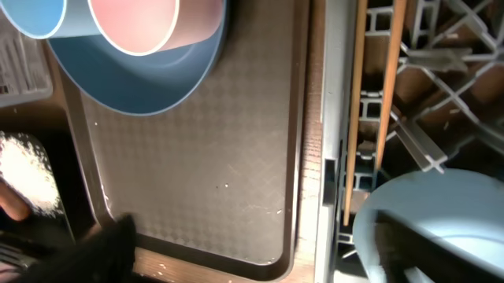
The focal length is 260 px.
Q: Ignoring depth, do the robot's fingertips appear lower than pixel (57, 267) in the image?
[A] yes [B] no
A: B
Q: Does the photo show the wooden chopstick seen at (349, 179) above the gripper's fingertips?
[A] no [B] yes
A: B
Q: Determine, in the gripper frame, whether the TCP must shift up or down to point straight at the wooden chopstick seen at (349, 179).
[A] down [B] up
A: A
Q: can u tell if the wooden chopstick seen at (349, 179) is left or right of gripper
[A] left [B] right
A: B
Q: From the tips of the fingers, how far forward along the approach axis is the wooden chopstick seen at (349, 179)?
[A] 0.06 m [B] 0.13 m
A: B
